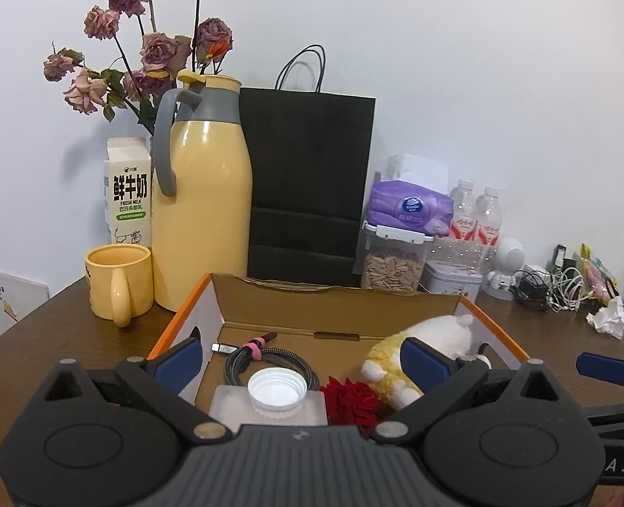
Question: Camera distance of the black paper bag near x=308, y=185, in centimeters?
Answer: 48.7 centimeters from the camera.

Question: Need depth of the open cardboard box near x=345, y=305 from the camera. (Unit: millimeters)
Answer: The open cardboard box near x=345, y=305 sits about 371 millimeters away.

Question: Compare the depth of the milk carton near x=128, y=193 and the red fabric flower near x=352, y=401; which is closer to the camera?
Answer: The red fabric flower is closer.

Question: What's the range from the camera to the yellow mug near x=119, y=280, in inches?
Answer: Roughly 12.0 inches.

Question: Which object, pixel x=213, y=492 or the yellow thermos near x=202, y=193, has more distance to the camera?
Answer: The farther one is the yellow thermos near x=202, y=193.

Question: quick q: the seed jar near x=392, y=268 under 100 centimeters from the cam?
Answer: yes

